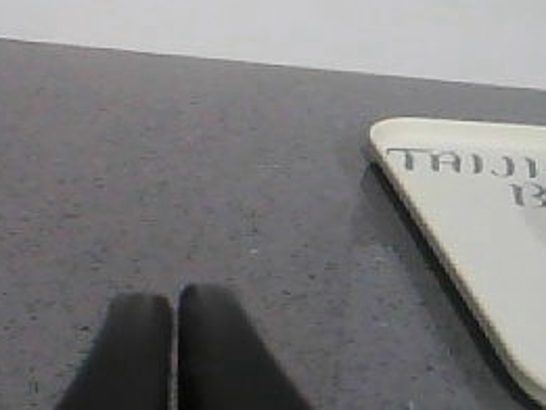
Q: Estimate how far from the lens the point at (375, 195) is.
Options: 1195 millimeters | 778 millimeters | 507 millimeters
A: 507 millimeters
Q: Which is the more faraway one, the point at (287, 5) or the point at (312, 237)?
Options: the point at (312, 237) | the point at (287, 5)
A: the point at (287, 5)
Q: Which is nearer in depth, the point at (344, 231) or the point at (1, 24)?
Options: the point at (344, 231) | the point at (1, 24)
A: the point at (344, 231)
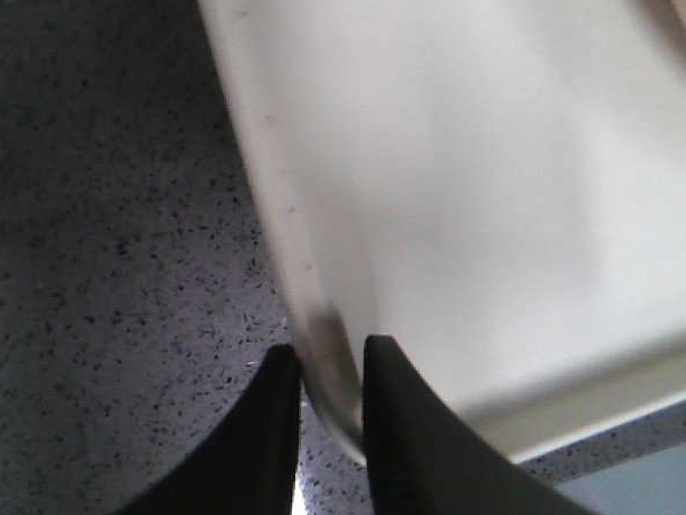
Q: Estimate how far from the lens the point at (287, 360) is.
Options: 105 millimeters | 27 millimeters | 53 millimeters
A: 105 millimeters
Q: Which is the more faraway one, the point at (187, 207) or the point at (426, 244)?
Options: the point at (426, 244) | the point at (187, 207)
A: the point at (187, 207)
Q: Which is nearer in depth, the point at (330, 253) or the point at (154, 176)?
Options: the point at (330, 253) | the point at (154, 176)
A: the point at (330, 253)
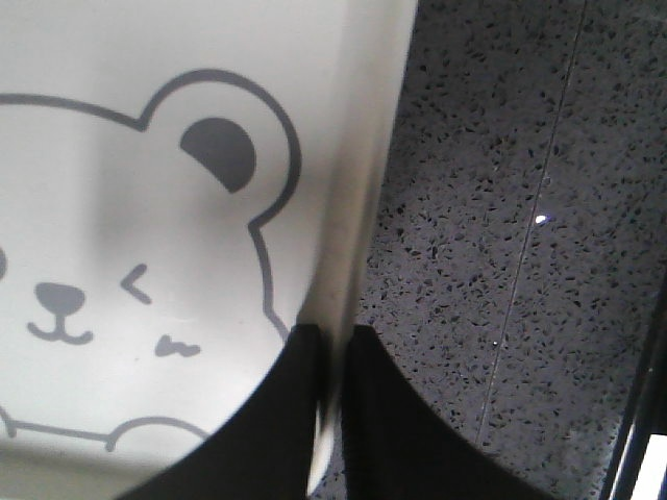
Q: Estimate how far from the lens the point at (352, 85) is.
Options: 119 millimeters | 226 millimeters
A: 119 millimeters
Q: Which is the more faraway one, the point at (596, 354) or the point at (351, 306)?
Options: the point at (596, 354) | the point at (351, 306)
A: the point at (596, 354)
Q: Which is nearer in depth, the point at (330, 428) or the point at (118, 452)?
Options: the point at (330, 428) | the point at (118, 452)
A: the point at (330, 428)
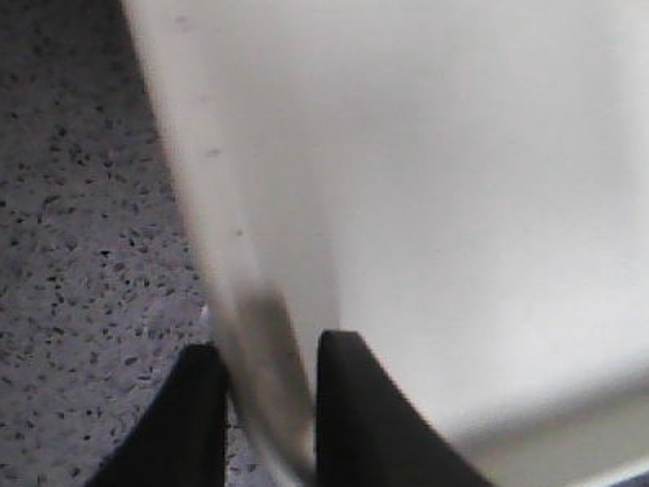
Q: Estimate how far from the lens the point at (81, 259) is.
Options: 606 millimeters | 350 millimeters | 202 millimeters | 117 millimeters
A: 202 millimeters
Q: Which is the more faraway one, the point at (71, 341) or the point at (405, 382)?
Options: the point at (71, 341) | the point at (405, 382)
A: the point at (71, 341)
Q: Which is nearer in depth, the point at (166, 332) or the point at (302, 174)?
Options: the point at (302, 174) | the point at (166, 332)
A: the point at (302, 174)
